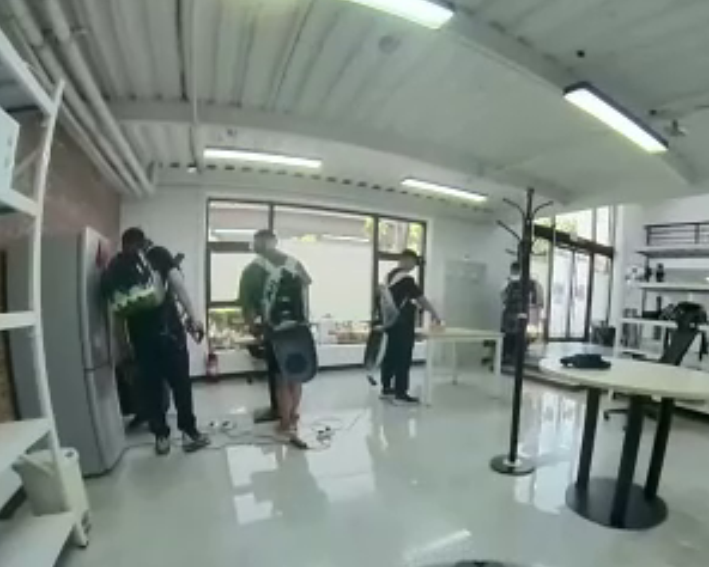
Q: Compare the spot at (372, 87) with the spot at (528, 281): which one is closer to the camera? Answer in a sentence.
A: The spot at (528, 281) is nearer the lens.
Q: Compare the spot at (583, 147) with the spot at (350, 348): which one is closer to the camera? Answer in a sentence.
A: The spot at (583, 147) is nearer the lens.
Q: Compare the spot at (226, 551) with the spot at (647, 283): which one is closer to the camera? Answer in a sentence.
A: The spot at (226, 551) is nearer the lens.
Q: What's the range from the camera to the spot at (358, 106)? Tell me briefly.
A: Estimated at 3.57 m.
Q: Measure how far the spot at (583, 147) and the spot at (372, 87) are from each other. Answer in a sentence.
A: It comes to 2.19 m.
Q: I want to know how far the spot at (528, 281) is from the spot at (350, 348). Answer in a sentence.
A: The distance is about 4.13 m.
